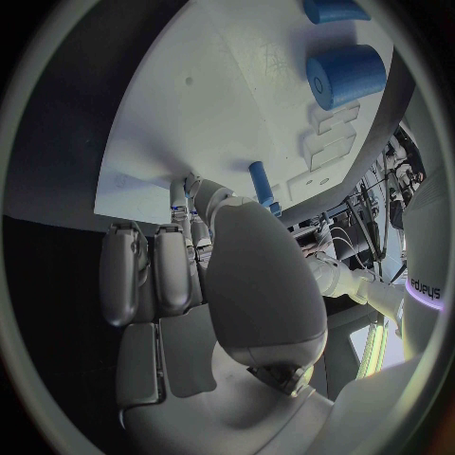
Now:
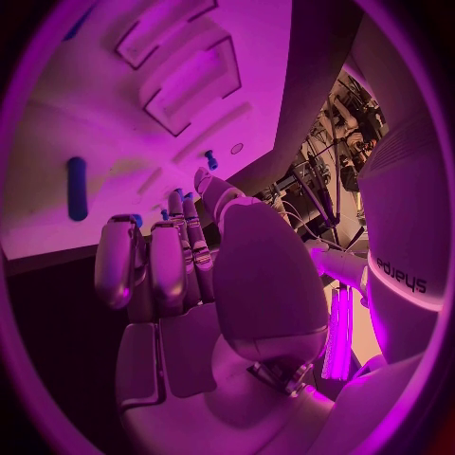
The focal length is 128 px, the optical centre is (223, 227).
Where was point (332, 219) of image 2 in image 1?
[378, 253]
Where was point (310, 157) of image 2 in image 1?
[363, 189]
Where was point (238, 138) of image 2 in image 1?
[326, 175]
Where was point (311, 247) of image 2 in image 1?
[359, 276]
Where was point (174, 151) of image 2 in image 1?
[293, 176]
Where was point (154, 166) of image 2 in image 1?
[277, 182]
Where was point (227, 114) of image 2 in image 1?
[329, 161]
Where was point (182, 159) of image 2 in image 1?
[293, 183]
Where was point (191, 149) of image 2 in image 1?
[301, 177]
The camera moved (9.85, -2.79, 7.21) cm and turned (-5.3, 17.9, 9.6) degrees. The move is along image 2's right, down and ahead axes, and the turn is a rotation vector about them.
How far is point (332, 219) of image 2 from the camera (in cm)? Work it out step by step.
Match in image 1: (378, 253)
Lens distortion: too large to triangulate
Depth ≈ 59.1 cm
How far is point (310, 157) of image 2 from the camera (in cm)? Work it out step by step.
Match in image 1: (363, 189)
Lens distortion: too large to triangulate
Depth ≈ 58.1 cm
